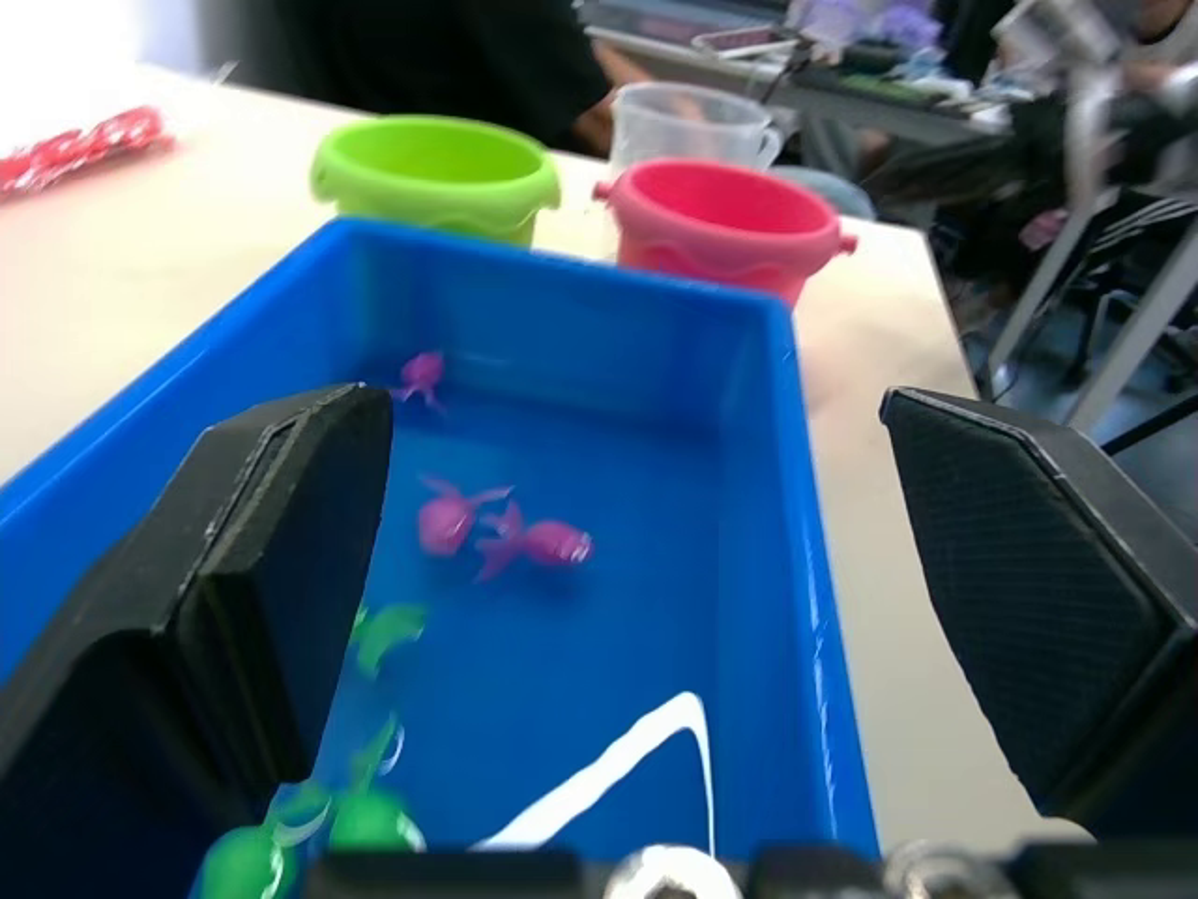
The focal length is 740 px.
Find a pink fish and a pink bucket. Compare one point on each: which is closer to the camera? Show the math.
Pink fish: pixel (555, 544), depth: about 25.1 cm
Pink bucket: pixel (734, 248), depth: about 33.4 cm
Depths: 25.1 < 33.4
Closer: pink fish
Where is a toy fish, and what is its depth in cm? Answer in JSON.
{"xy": [422, 373], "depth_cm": 32.9}
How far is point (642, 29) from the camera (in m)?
1.12
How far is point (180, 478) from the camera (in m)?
0.07
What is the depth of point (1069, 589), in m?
0.06
